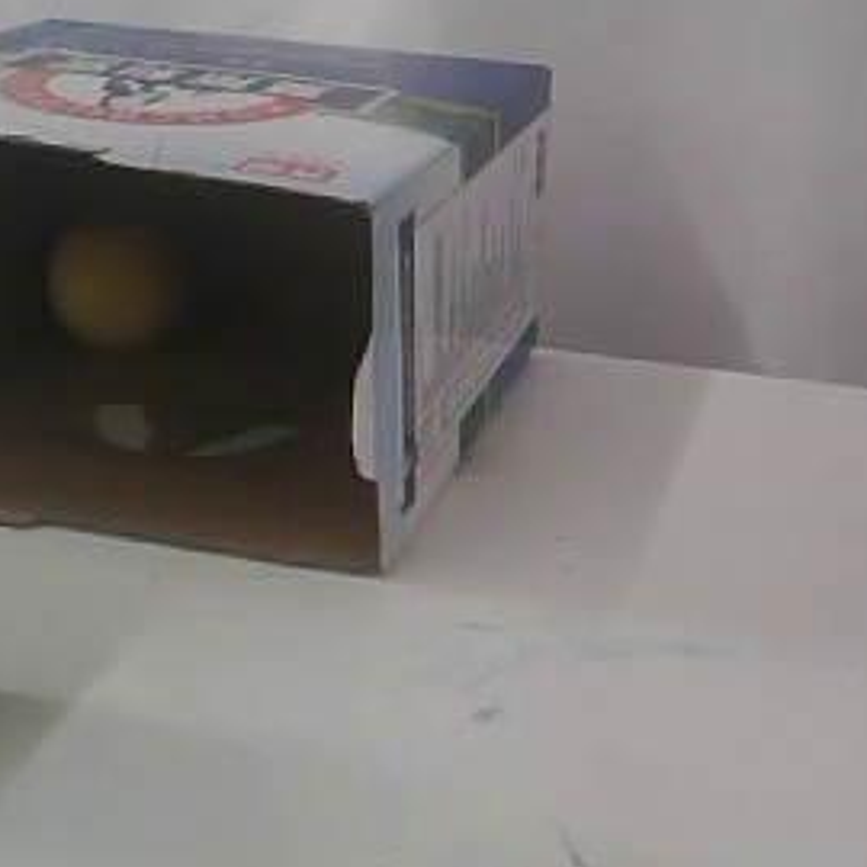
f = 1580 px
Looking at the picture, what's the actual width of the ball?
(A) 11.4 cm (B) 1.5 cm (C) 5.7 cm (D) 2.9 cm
C

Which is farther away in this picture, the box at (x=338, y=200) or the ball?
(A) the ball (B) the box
A

